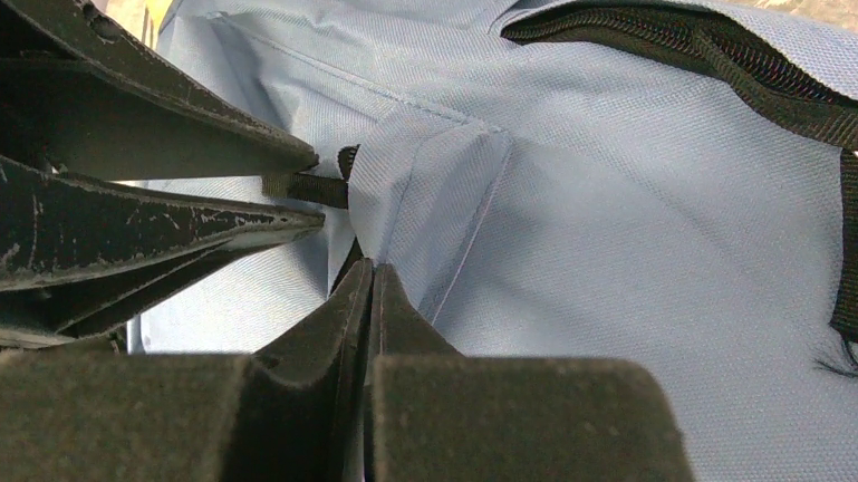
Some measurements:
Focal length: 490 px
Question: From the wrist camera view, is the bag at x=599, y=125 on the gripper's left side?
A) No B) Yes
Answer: A

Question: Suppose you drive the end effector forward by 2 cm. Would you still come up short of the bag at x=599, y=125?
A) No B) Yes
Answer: B

